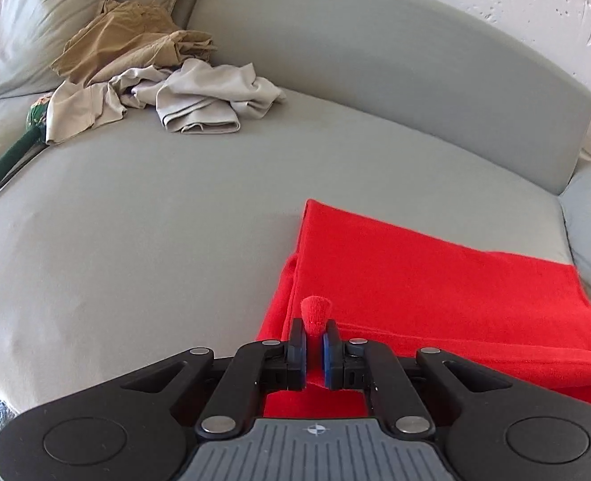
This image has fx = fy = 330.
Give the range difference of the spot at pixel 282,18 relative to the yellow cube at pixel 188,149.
No yellow cube in view, so I can't say.
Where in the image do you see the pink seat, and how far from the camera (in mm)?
There isn't a pink seat in this view.
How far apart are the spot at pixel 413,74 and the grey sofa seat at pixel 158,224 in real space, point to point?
approximately 501 mm
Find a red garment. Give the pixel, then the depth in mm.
426,287, 264 mm
